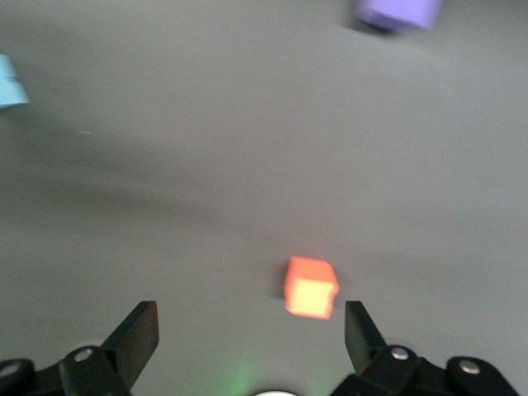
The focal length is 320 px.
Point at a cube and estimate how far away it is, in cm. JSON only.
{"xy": [310, 285], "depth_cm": 47.9}
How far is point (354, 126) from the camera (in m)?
0.45
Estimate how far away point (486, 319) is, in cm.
57.6
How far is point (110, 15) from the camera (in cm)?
40.0
